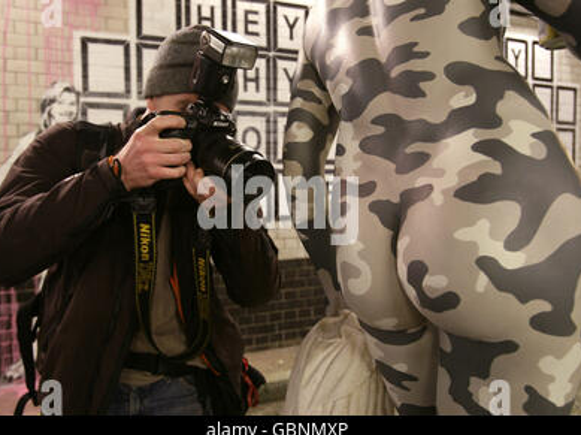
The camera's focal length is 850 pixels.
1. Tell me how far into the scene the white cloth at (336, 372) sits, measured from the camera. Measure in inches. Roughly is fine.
61 inches.
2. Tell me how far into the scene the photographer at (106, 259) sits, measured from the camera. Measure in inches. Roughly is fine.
67 inches.
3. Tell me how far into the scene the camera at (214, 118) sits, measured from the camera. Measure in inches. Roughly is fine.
65 inches.
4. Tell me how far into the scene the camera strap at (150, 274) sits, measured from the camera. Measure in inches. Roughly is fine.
67 inches.
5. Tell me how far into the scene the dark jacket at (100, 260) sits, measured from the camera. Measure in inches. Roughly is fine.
67 inches.
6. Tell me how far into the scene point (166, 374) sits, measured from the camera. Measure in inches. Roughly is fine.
70 inches.
